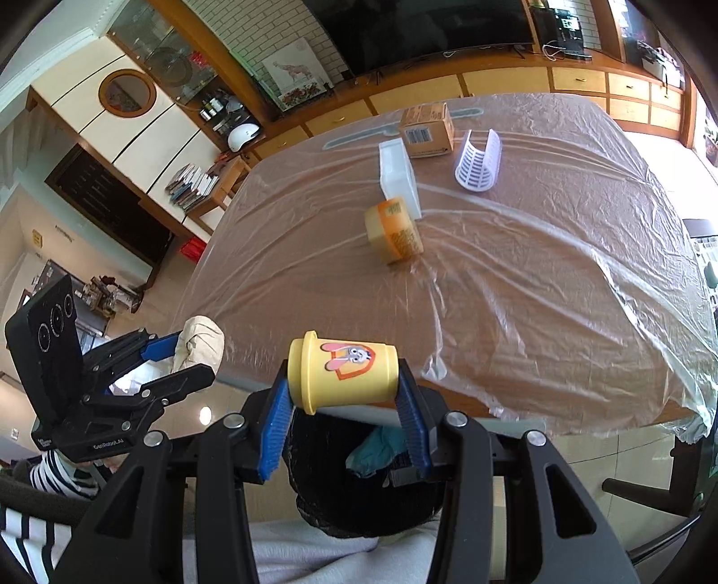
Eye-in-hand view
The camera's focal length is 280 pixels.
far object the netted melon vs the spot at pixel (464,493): Can't see any netted melon
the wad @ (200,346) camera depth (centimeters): 16
